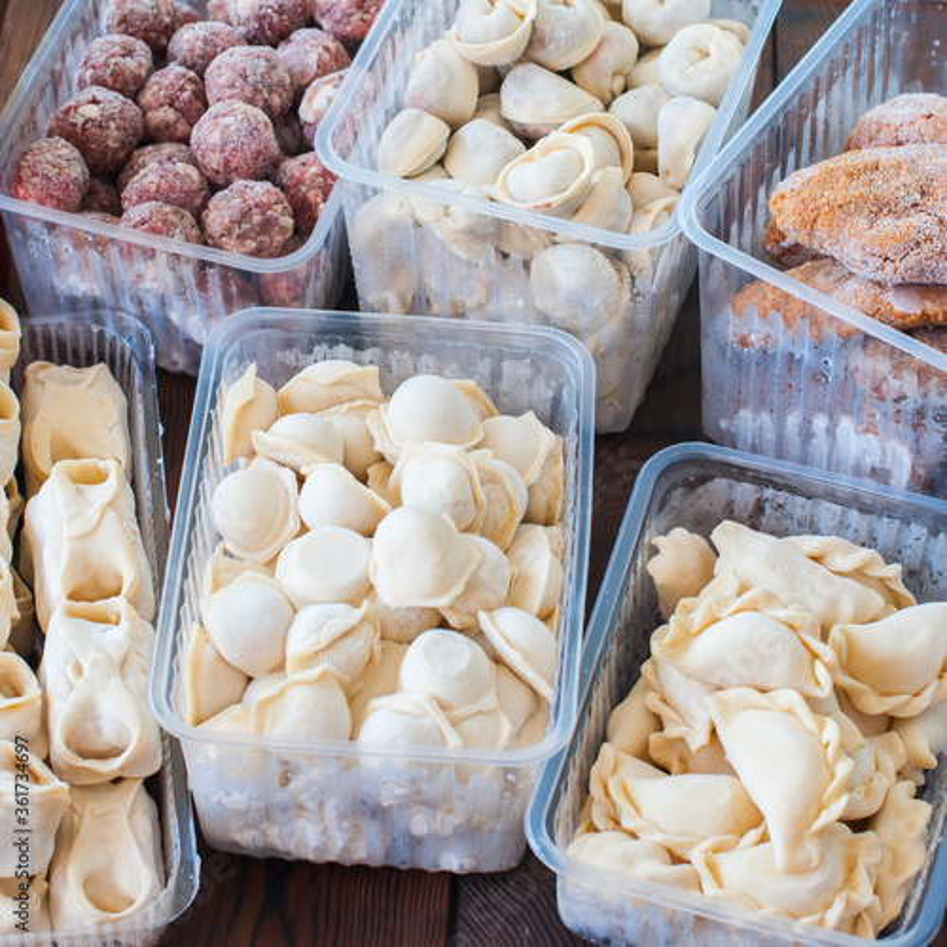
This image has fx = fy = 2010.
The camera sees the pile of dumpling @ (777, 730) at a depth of 602mm.
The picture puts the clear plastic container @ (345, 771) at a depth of 603mm.
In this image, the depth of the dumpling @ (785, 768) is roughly 594mm.
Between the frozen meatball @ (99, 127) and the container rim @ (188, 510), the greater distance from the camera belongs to the frozen meatball.
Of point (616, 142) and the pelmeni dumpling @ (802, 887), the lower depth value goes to the pelmeni dumpling @ (802, 887).
